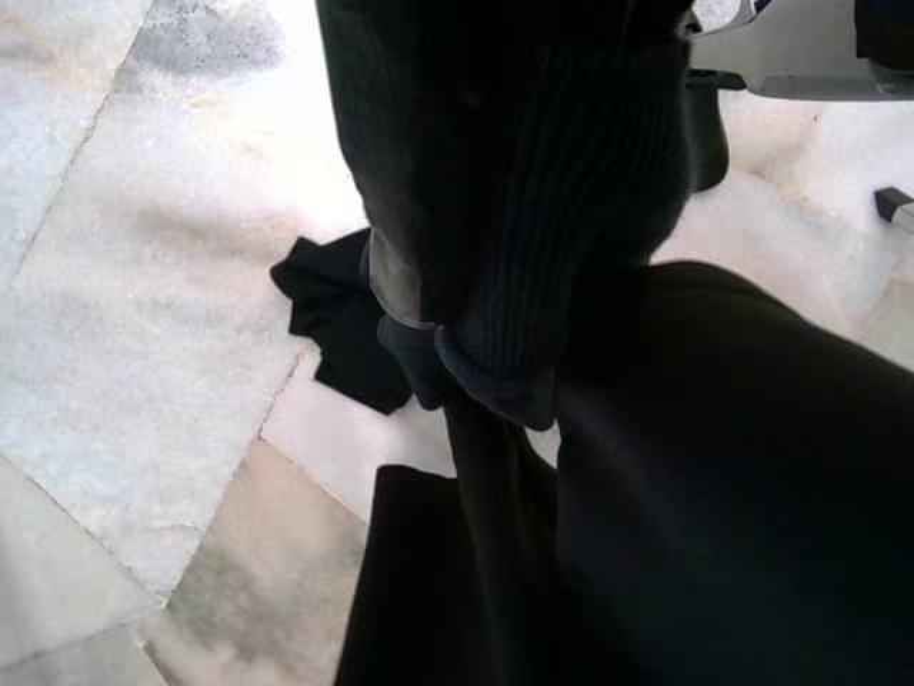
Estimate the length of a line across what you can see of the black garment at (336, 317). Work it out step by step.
Physical size ≈ 16.4 cm
Opposite edges: (317, 246), (359, 400)
Size in the image = √((359 - 317)² + (400 - 246)²) = 160 px
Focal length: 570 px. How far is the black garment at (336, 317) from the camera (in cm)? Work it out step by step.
Depth = focal length · physical size / size in the image = 570 · 16.4 / 160 = 58.4 cm
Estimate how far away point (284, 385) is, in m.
0.593
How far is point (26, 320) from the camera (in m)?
0.584
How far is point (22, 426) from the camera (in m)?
0.593
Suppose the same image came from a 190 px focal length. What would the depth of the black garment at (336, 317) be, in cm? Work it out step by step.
Depth = focal length · physical size / size in the image = 190 · 16.4 / 160 = 19.5 cm
